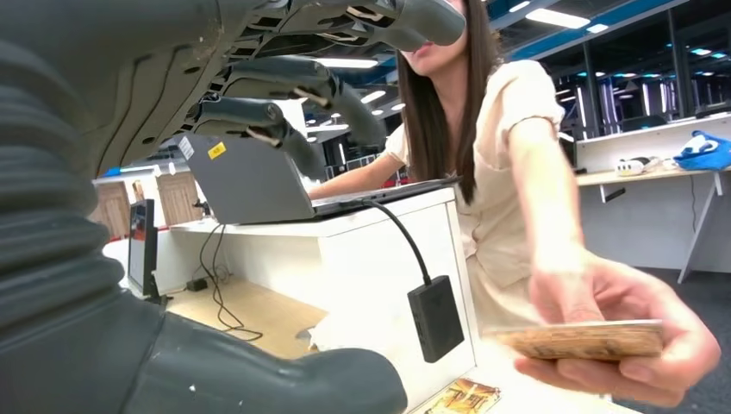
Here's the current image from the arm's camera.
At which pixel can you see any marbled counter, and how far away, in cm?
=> I can't find the marbled counter in this picture.
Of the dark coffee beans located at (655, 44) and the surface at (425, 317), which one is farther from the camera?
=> No dark coffee beans in view, so I can't say.
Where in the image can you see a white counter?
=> (362, 260)
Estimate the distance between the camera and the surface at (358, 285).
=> Approximately 40.1 centimetres.
